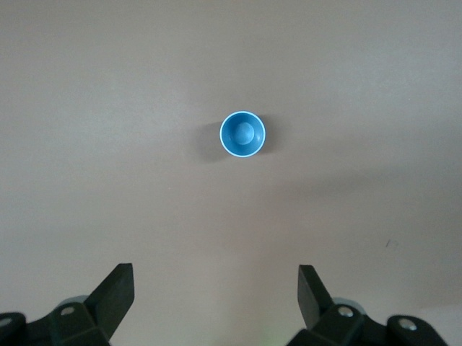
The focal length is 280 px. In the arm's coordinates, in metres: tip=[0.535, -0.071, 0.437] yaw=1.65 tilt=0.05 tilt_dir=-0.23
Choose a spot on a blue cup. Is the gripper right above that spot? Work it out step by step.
Blue cup: pixel (242, 133)
Spot straight below the gripper: (231, 178)
Offset right in the image ≈ 0.025 m
Offset up in the image ≈ 0.094 m
Image right, in the arm's axes = (cos(yaw), sin(yaw)) = (cos(1.65), sin(1.65)) = (-0.079, 0.997)
Image up, in the arm's axes = (-sin(yaw), cos(yaw)) = (-0.997, -0.079)
Move = offset right × image right + offset up × image up = 0.025 × (-0.079, 0.997) + 0.094 × (-0.997, -0.079) = (-0.096, 0.017) m
Target = tip + move = (0.535, -0.071) + (-0.096, 0.017) = (0.439, -0.054) m
Distance to move = √((-0.096)² + 0.017²) = 0.097 m
Lined up (within 0.02 m)? 0.097 ≥ 0.02, so no
